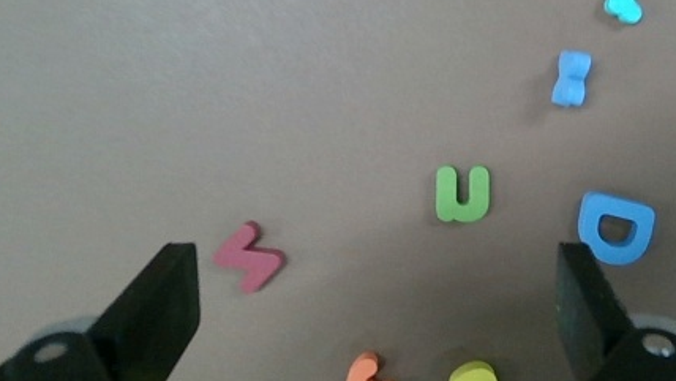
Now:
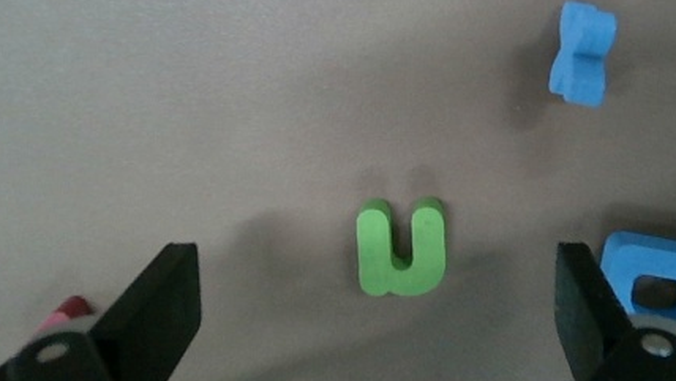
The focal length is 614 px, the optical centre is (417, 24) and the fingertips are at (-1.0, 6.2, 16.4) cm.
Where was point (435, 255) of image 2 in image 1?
[483, 197]
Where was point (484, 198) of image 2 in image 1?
[512, 164]
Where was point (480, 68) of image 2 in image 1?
[511, 87]
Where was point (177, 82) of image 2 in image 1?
[333, 87]
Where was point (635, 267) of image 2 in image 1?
[599, 210]
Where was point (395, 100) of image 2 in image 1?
[461, 104]
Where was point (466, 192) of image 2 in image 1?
[501, 160]
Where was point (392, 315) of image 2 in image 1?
[456, 233]
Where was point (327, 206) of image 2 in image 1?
[419, 166]
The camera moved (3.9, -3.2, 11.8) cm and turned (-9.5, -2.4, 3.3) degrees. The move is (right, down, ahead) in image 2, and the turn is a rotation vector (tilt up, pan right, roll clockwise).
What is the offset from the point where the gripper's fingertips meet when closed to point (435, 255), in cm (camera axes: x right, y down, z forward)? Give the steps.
Same point in image 1: (483, 197)
Lens distortion: small
Without the rotation = (483, 197) rotated by (9.5, 2.4, -3.3) degrees = (513, 87)
Shift in y = 87 - 255 = -168 px
Pixels from centre = 87 - 24 = 63 px
Depth = (focal length × move down - pixels from centre × move ahead) / shift = (614 × (-3.2) - 63 × 11.8) / (-168) = (-1964.8 - 743.4) / (-168) = -2708.2 / (-168) = 16.1 cm
Right of the camera = (x - centre x) × depth / focal length = (435 - 417) × 16.1 / 614 = 0.5 cm
Down from the camera = (y - centre y) × depth / focal length = (255 - 24) × 16.1 / 614 = 6.1 cm
From the fingertips = (right, down, depth) - fingertips = (0.5, 6.1, 16.1) - (-1.0, 6.2, 16.4) = (1.5, -0.1, -0.3) cm
Between the fingers? yes
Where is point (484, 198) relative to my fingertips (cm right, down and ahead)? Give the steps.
Same point in image 1: (512, 164)
Lens distortion: small
Without the rotation = (512, 164) rotated by (9.5, 2.4, -3.3) degrees = (541, 54)
Shift in y = 54 - 198 = -144 px
Pixels from centre = 54 - 24 = 30 px
Depth = (focal length × move down - pixels from centre × move ahead) / shift = (614 × (-3.2) - 30 × 11.8) / (-144) = (-1964.8 - 354) / (-144) = -2318.8 / (-144) = 16.1 cm
Right of the camera = (x - centre x) × depth / focal length = (484 - 417) × 16.1 / 614 = 1.8 cm
Down from the camera = (y - centre y) × depth / focal length = (198 - 24) × 16.1 / 614 = 4.6 cm
From the fingertips = (right, down, depth) - fingertips = (1.8, 4.6, 16.1) - (-1.0, 6.2, 16.4) = (2.8, -1.6, -0.3) cm
Between the fingers? maybe
